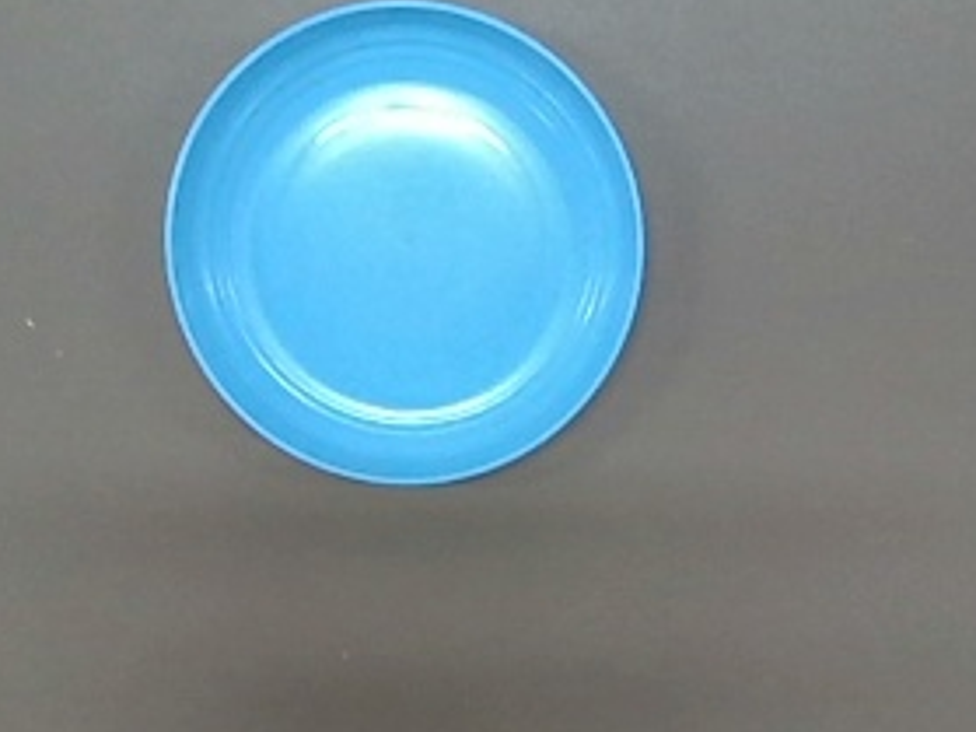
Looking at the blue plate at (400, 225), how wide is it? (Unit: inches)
7.7in
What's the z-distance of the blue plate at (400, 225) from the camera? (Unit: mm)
573mm
